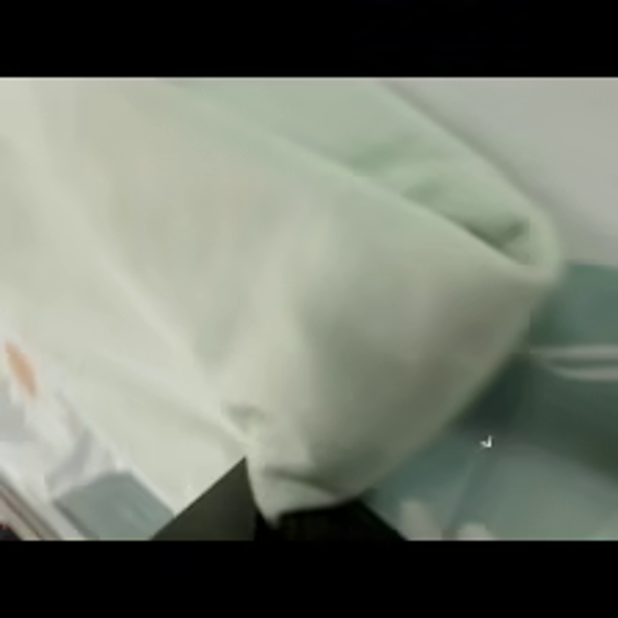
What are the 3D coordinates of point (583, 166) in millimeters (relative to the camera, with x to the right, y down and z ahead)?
(53, -30, 107)

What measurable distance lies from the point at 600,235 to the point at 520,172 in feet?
0.060

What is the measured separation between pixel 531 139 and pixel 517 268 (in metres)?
0.025

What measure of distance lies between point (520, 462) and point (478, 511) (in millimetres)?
23

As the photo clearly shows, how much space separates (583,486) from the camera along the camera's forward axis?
0.133 meters

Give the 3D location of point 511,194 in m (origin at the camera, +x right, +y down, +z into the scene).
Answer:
(0.046, -0.028, 0.119)

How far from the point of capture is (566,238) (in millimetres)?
114

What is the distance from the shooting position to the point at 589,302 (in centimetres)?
11.6

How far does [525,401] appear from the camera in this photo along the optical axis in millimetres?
136

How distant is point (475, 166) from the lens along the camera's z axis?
0.401 feet

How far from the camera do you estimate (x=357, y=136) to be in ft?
0.465

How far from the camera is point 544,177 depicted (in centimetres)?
11.3

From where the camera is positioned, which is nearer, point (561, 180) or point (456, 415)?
point (561, 180)

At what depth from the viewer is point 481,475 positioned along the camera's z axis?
153mm

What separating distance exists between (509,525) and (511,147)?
8.9 cm

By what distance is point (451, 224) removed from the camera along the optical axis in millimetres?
132

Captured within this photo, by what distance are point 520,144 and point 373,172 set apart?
0.035 meters

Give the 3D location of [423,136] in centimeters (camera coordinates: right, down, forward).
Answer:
(3.2, -4.2, 12.9)

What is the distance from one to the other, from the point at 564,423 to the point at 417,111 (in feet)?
0.231
